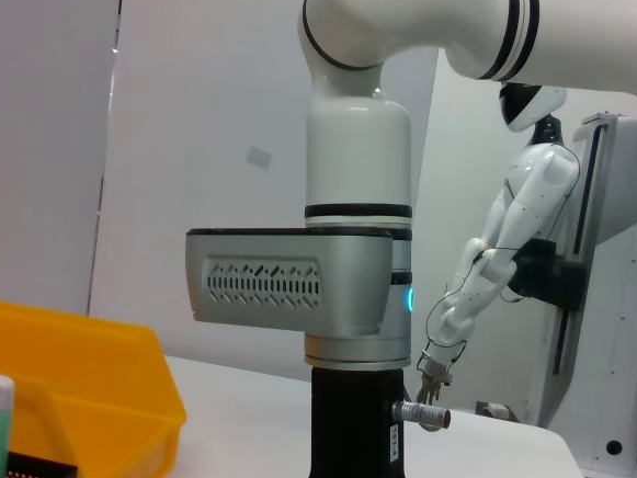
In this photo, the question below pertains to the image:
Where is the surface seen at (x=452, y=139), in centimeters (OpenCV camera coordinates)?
(52.7, -39.2, 263.9)

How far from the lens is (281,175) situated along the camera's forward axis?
0.84 m

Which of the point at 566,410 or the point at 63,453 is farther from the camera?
the point at 566,410

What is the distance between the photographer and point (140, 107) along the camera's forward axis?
84.9 centimetres

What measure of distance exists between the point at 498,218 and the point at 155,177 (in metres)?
1.48

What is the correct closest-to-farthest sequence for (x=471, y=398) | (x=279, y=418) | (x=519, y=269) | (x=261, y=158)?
1. (x=279, y=418)
2. (x=261, y=158)
3. (x=519, y=269)
4. (x=471, y=398)

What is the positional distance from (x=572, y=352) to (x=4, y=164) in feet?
5.59

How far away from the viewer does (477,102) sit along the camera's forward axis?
2.62 meters

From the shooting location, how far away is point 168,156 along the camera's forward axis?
85.1cm

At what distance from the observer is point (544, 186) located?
73.52 inches

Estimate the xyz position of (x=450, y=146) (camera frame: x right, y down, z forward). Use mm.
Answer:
(519, -366, 2641)

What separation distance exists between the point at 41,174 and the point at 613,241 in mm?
1625

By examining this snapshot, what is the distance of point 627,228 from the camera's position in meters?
1.88

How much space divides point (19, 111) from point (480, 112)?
2189 mm

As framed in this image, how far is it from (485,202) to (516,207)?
0.74 meters

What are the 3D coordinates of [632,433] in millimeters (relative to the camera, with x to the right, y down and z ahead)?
(909, 565, 1960)

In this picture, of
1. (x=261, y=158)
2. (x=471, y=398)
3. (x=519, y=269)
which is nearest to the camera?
(x=261, y=158)

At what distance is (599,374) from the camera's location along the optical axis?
1.95 m

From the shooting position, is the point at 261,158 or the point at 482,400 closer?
the point at 261,158

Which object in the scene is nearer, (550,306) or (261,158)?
(261,158)

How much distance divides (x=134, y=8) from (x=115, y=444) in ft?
1.86

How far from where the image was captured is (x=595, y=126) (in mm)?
1947

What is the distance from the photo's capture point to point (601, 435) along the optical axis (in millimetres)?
1966
